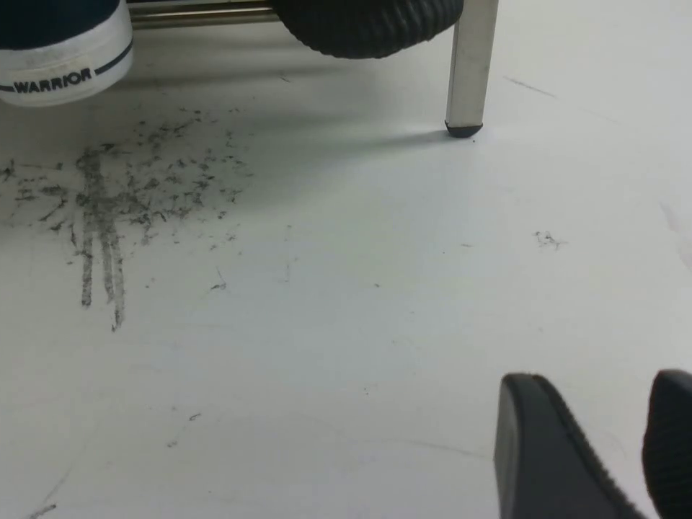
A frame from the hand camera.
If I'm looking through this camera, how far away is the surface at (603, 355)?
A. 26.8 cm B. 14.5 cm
A. 26.8 cm

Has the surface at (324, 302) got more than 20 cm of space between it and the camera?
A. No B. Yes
B. Yes

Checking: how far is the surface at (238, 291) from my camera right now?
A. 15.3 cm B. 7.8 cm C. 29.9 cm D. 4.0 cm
C. 29.9 cm

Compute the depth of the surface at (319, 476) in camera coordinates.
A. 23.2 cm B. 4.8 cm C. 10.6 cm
A. 23.2 cm

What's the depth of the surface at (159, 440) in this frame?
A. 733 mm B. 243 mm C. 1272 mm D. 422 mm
B. 243 mm

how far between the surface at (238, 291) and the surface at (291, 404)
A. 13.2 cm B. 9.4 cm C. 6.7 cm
C. 6.7 cm

